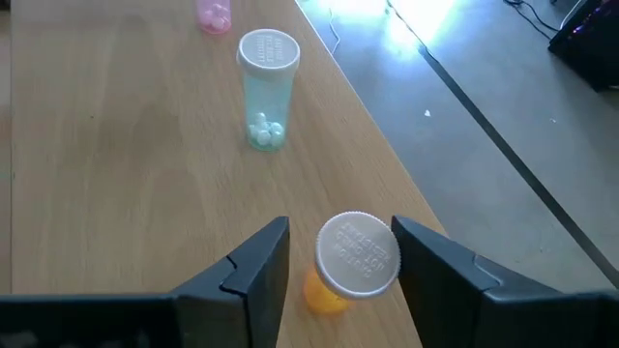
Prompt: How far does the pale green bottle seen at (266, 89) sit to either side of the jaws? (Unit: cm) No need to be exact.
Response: Probably 3 cm left.

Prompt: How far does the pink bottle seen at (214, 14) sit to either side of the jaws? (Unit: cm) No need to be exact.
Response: Probably 8 cm left.

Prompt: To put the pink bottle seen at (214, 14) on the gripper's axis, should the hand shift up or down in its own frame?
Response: Move up.

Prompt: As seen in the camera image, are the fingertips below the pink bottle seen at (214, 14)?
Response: Yes.

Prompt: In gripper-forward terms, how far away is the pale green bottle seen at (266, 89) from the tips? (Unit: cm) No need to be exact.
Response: About 5 cm.

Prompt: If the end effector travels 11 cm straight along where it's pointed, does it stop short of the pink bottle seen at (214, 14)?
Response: Yes.

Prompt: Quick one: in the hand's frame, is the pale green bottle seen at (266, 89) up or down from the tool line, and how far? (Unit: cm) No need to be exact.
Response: The gripper should go 4 cm up.

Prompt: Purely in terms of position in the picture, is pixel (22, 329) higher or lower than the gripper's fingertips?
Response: In the picture, pixel (22, 329) appears lower than the gripper's fingertips.

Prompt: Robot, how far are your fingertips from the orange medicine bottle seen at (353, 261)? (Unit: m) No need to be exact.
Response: Looks like 0.02 m.

